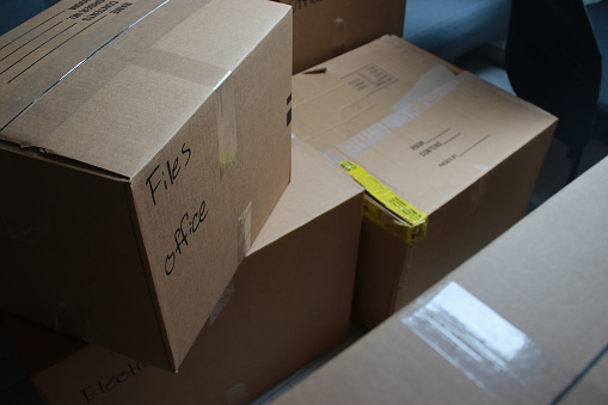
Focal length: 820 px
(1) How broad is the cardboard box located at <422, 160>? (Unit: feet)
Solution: 1.5 feet
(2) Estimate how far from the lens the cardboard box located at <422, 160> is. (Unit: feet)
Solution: 5.0 feet
